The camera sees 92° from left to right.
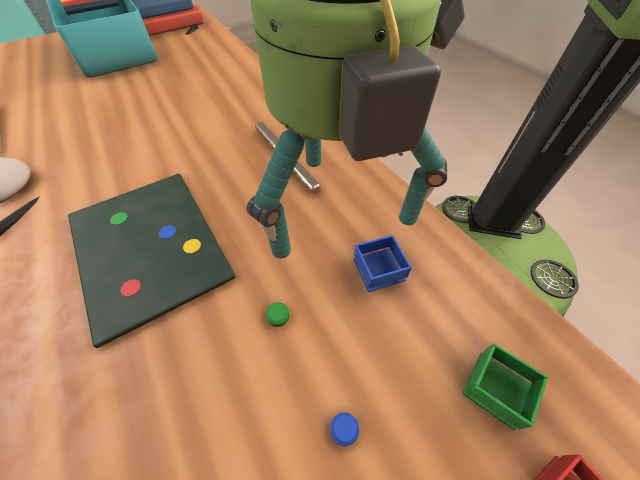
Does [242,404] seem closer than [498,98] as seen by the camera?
Yes

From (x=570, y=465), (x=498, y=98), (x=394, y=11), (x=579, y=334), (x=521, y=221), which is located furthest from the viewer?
(x=498, y=98)

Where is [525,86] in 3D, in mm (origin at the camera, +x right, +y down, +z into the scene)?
(1441, -1076, 2159)

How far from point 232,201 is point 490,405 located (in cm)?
39.2

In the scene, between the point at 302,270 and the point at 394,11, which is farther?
the point at 302,270

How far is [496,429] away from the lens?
282 mm

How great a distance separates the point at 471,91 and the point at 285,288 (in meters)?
2.33

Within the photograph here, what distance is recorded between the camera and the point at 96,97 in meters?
0.63

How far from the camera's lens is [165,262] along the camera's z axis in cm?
38.2

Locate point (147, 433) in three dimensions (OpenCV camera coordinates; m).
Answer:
(-0.158, 0.177, 0.281)

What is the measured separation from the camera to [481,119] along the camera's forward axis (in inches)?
75.65

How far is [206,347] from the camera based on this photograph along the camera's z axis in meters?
0.33

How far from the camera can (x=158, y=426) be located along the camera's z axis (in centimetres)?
28.5

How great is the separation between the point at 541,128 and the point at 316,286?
0.77 metres

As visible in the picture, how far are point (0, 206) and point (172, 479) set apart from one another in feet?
1.53

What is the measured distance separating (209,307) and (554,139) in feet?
2.96

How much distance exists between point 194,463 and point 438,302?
0.29 meters

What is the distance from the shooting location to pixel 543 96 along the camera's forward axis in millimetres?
759

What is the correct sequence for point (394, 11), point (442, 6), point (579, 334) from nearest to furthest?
point (394, 11) → point (442, 6) → point (579, 334)

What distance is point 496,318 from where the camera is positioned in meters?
0.34

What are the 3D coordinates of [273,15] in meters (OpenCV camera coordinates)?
(-0.018, -0.086, 0.117)

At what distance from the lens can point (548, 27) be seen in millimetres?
2097
